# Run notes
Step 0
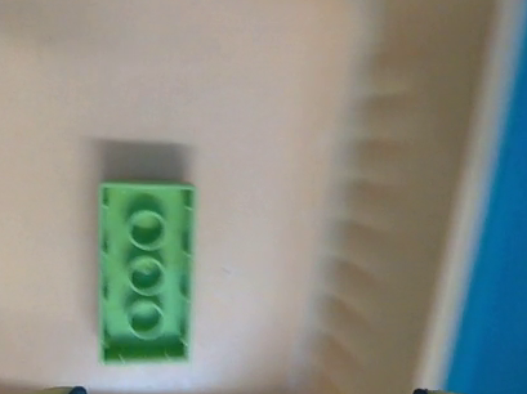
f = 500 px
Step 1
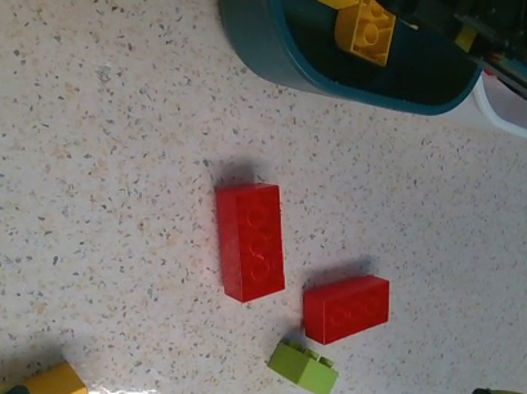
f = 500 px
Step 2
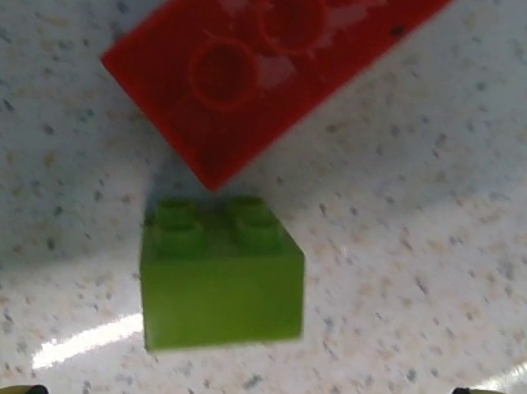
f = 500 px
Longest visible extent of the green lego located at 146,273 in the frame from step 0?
Approx. 6.4 centimetres
